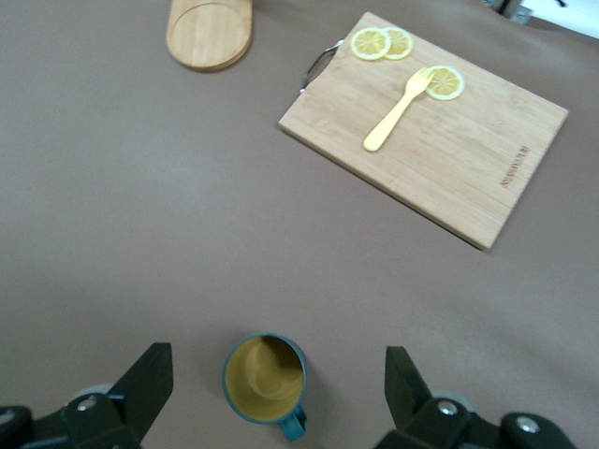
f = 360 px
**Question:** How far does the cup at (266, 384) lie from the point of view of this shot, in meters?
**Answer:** 0.421 meters.

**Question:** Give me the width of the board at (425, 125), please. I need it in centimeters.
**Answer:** Something like 32.4 centimeters.

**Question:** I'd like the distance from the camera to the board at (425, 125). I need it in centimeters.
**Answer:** Somewhere near 50.3 centimeters.

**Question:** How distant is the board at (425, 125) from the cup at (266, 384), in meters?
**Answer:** That's roughly 0.397 meters.

